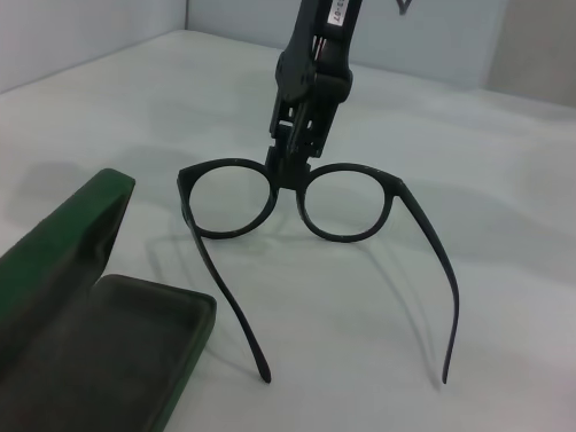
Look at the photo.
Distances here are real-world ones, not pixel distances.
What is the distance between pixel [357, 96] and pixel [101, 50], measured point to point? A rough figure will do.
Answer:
About 29 cm, straight-line.
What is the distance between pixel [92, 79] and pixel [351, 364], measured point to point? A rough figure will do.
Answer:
About 47 cm, straight-line.
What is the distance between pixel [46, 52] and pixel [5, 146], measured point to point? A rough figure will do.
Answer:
About 17 cm, straight-line.
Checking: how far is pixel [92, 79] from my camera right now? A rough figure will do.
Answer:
71 cm from the camera.
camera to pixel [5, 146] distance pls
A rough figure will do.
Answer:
Around 53 cm.
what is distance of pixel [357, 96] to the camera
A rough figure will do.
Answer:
77 cm.
